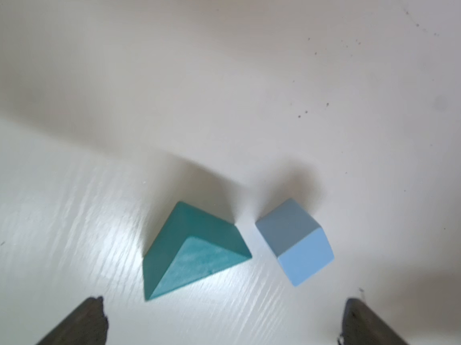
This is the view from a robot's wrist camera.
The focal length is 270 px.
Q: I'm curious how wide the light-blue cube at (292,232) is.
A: 2.9 centimeters
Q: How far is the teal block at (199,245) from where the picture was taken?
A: 12.6 centimeters
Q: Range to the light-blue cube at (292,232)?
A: 15.1 centimeters
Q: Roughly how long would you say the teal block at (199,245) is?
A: 5.2 centimeters
